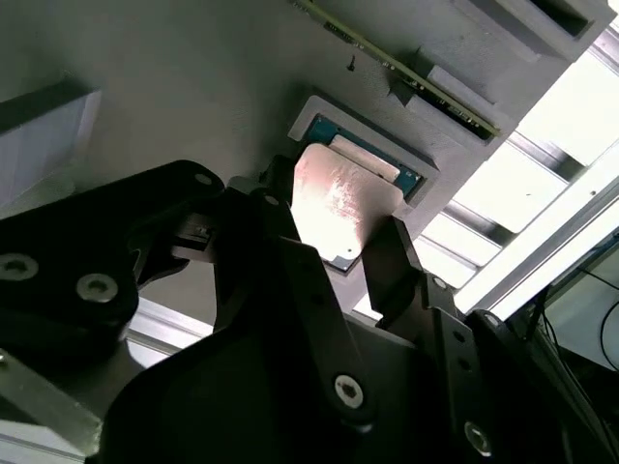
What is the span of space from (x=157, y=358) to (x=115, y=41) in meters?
0.175

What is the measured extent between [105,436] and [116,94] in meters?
0.127

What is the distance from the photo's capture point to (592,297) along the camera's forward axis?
3.636ft

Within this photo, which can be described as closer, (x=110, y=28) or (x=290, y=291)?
(x=290, y=291)

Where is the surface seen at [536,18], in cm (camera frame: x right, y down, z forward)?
(6.4, -5.9, 10.6)

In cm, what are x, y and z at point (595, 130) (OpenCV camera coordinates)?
(11.6, -3.9, 15.2)

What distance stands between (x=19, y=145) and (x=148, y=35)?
5.5cm

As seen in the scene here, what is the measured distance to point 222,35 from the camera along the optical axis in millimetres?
131

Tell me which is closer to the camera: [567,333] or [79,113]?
[79,113]

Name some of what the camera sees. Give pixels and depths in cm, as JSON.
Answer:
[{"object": "cpu", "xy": [338, 204], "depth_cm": 15.0}]

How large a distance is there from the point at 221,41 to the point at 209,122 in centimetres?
3.0

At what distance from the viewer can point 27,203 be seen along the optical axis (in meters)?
0.168

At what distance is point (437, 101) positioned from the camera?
121mm

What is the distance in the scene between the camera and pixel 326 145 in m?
0.138

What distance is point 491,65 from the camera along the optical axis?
0.436ft

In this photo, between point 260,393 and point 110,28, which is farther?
point 110,28

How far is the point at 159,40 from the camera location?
132 millimetres

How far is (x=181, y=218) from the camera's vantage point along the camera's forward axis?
10.2cm
